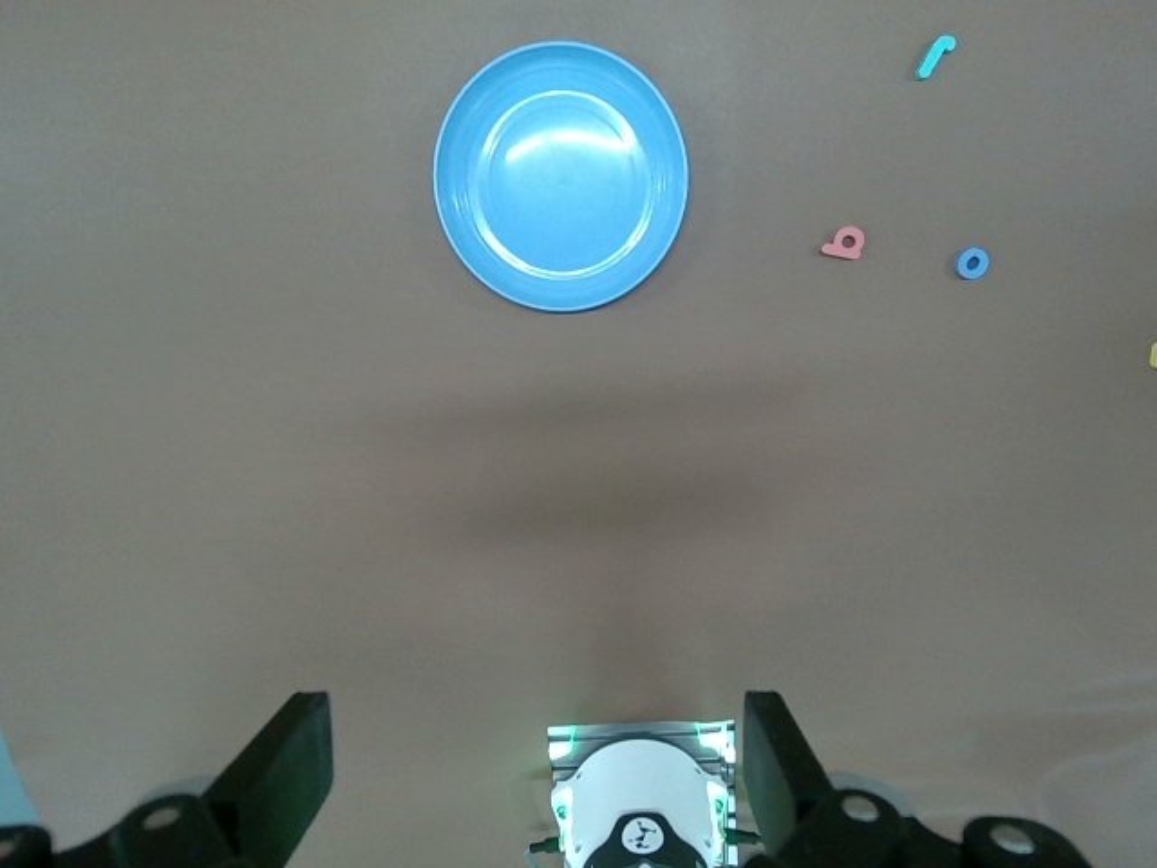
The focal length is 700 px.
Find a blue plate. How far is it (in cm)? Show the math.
Position in the image: (561, 158)
Opposite edges: (467, 83), (653, 269)
Size in pixels = sqrt((653 - 467)^2 + (269 - 83)^2) = 263 px
Actual size ≈ 19.7 cm
Distance from the camera = focal length * actual size / size in pixels = 700 * 19.7 / 263 = 52.4 cm
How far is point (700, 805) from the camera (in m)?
0.69
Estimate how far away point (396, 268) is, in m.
0.58
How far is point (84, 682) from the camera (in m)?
0.71
